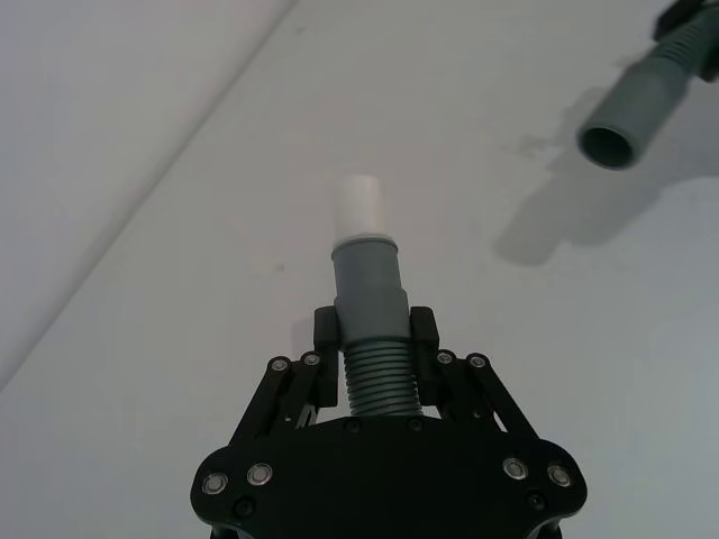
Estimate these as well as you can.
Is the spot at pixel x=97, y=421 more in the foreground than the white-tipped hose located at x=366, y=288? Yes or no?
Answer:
no
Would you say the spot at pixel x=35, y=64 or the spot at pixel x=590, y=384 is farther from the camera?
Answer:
spot at pixel x=35, y=64
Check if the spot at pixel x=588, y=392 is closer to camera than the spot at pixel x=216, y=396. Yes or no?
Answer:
yes
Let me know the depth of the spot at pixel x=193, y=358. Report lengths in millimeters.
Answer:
309
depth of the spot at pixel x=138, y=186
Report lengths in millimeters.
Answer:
408
